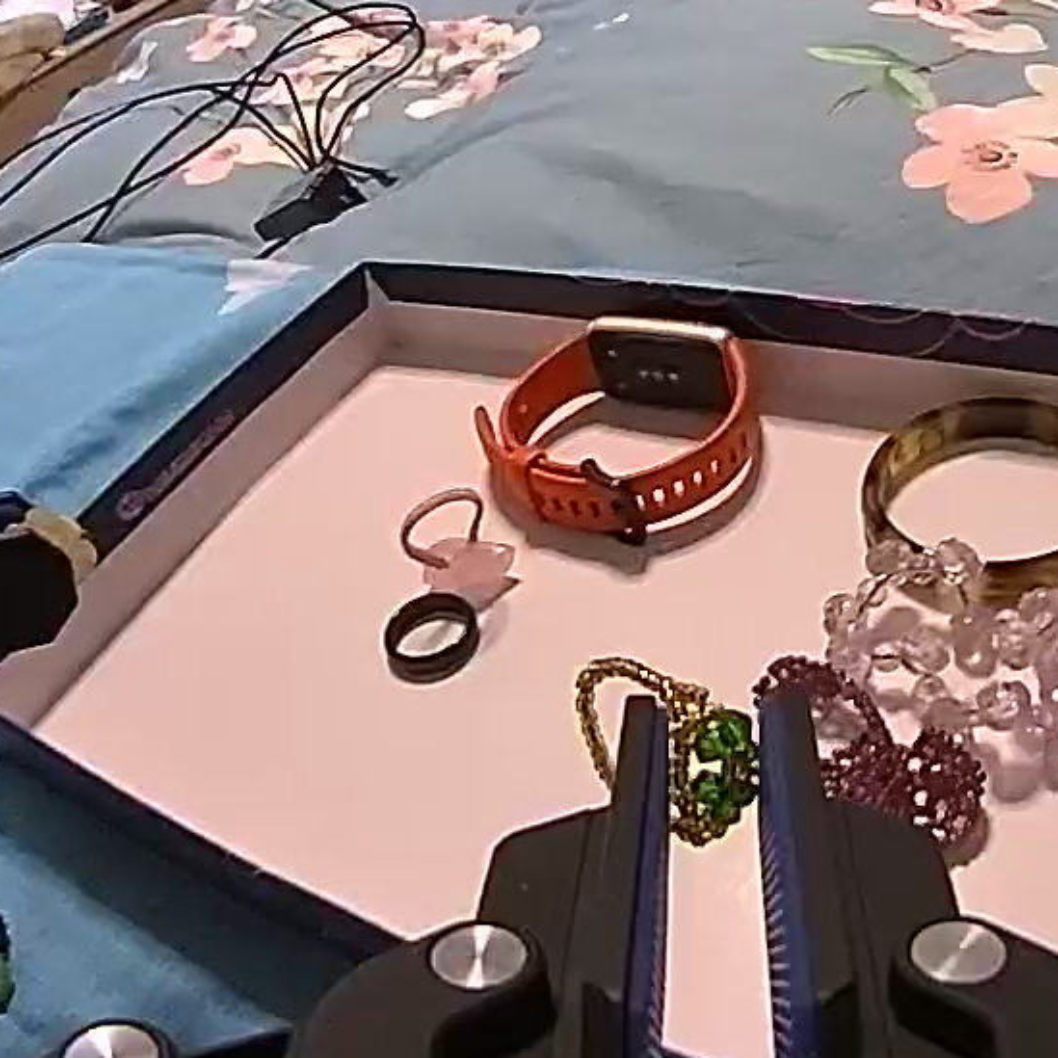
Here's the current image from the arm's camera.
### What's the actual width across the orange watch?
A) 7 cm
B) 4 cm
A) 7 cm

### How far is the orange watch from where the picture was taken?
A) 31 cm
B) 307 cm
C) 144 cm
D) 67 cm
A) 31 cm

